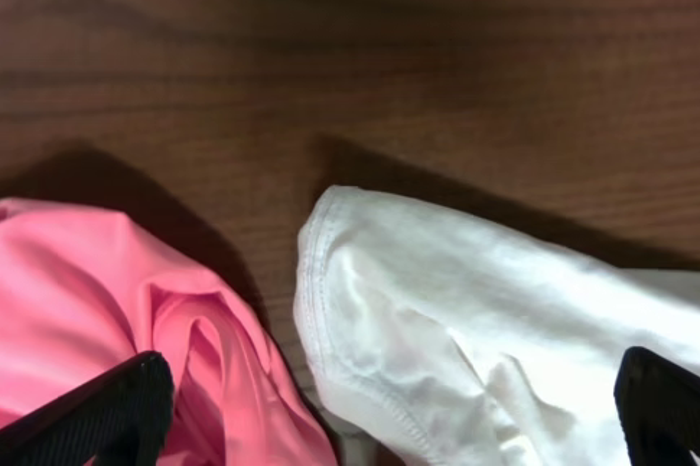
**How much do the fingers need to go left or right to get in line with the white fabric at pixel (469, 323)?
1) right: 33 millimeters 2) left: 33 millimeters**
1

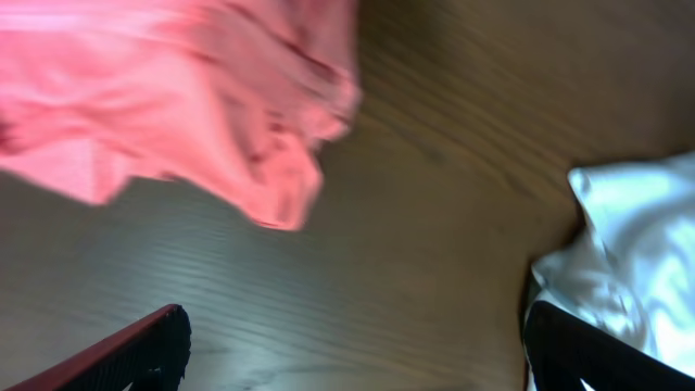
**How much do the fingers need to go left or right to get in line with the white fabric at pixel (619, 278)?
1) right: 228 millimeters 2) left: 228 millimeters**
1

